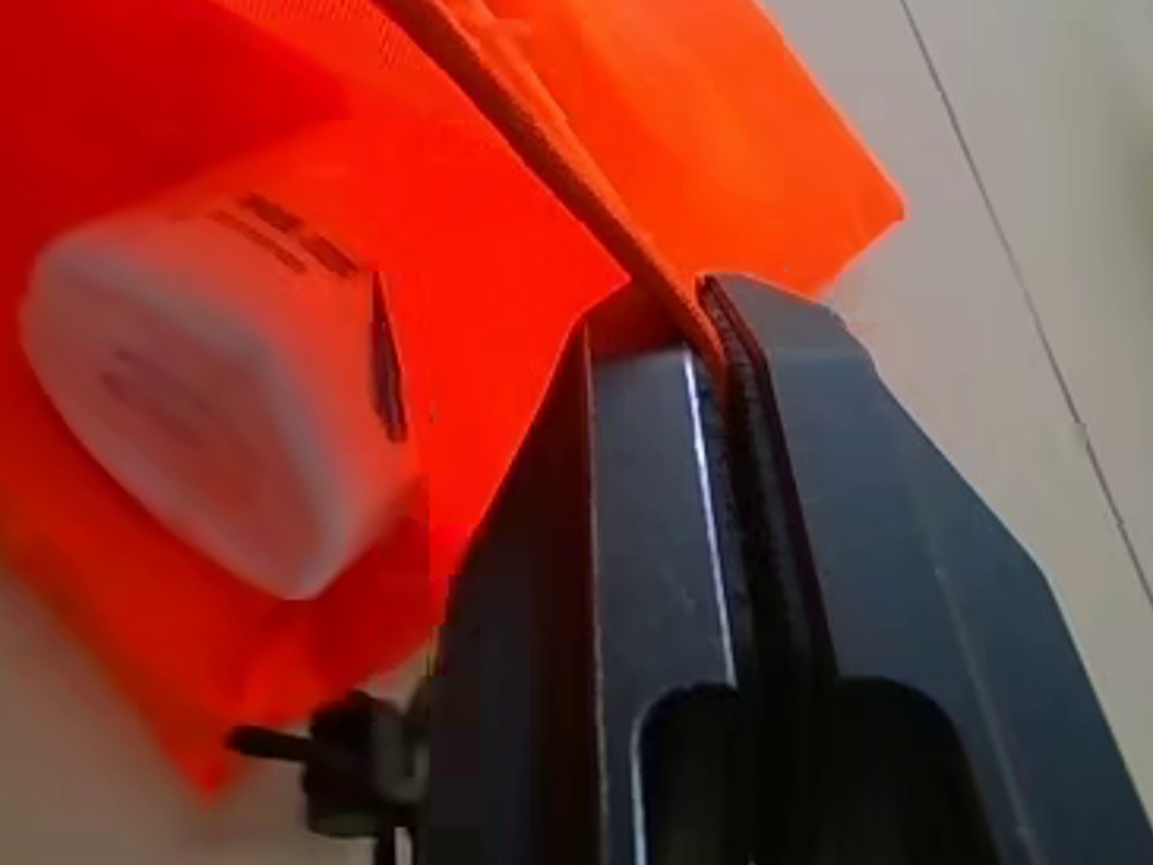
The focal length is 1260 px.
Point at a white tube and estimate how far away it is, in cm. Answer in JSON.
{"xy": [222, 383], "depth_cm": 11.9}
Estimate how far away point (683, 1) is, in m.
0.239
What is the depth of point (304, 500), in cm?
12.1
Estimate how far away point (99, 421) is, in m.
0.128
